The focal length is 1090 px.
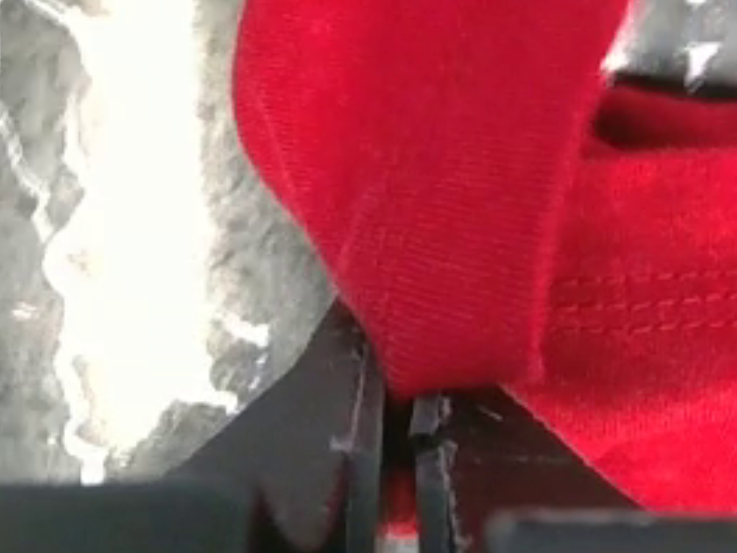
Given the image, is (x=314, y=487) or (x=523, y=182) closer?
(x=314, y=487)

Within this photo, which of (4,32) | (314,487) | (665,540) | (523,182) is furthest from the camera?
(4,32)

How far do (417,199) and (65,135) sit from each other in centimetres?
6.8

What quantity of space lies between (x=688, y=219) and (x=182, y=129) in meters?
0.08

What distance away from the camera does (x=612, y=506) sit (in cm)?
8.0

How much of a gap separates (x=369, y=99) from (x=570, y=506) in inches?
2.48

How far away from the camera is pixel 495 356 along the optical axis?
0.12 m

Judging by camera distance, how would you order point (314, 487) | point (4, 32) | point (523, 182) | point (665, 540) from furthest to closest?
point (4, 32) > point (523, 182) > point (314, 487) > point (665, 540)

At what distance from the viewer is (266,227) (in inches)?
6.74

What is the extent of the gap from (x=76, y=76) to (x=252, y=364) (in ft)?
0.18

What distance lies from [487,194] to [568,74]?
0.057ft

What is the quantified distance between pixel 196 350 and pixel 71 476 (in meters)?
0.03

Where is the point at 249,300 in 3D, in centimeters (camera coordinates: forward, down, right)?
(17.7, 0.4, -1.9)

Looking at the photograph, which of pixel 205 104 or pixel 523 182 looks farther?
pixel 205 104

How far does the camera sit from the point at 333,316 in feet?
0.42

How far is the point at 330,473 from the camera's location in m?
0.09

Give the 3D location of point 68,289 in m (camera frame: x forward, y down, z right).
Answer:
(0.178, 0.002, -0.048)

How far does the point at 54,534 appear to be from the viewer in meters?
0.04

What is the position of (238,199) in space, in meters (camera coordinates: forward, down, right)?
(0.169, -0.012, -0.020)

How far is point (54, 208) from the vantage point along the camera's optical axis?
172 millimetres

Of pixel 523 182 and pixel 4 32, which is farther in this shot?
pixel 4 32

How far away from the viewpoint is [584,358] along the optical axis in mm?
141

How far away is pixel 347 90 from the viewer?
0.13 meters
